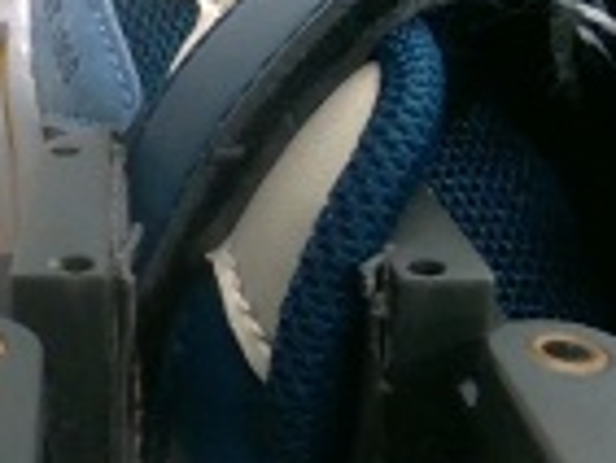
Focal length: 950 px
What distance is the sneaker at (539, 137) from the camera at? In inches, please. ~5.3 in
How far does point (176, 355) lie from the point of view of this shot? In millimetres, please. ~91 mm
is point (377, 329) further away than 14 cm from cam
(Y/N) N
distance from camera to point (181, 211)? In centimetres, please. ~9.0 cm
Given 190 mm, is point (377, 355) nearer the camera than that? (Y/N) Y
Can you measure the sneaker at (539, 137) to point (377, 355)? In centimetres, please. ~6.0 cm
